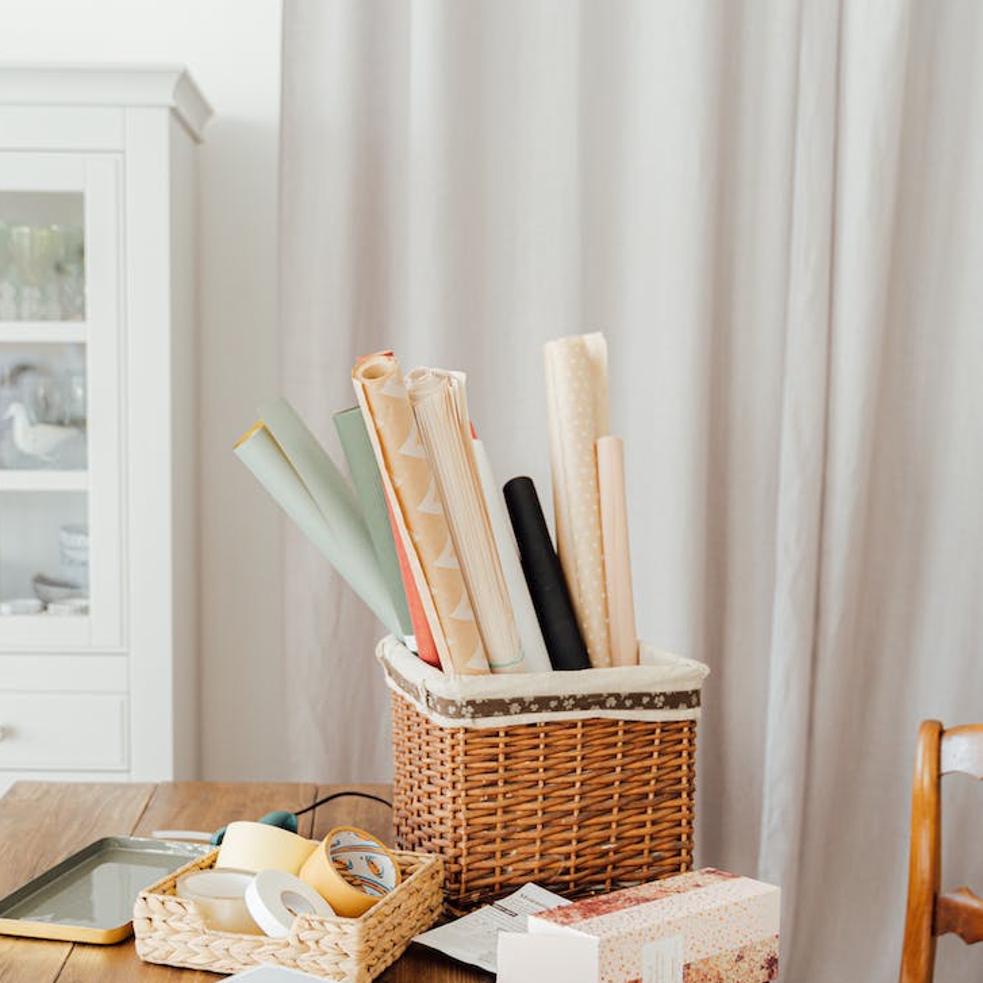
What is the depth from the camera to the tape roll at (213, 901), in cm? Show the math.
Opposite edges: (176, 883), (252, 882)
Real span parallel to the image plane ≈ 6.1 cm
Apparent span = √((252 − 176)² + (883 − 882)²) = 76 px
Focal length ≈ 1510 px
Depth = focal length × real span / apparent span = 1510 × 6.1 / 76 = 121.2 cm
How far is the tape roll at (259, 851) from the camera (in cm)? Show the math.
Opposite edges: (221, 841), (308, 857)
Real span parallel to the image plane ≈ 7.3 cm
Apparent span = √((308 − 221)² + (857 − 841)²) = 88 px
Depth = focal length × real span / apparent span = 1510 × 7.3 / 88 = 125.3 cm
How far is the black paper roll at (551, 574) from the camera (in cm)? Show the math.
Opposite edges: (515, 478), (573, 671)
Real span parallel to the image plane ≈ 18.3 cm
Apparent span = √((573 − 515)² + (671 − 478)²) = 202 px
Depth = focal length × real span / apparent span = 1510 × 18.3 / 202 = 136.8 cm
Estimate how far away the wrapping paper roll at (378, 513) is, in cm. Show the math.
Opposite edges: (345, 410), (412, 643)
Real span parallel to the image plane ≈ 22.7 cm
Apparent span = √((412 − 345)² + (643 − 410)²) = 242 px
Depth = focal length × real span / apparent span = 1510 × 22.7 / 242 = 141.6 cm
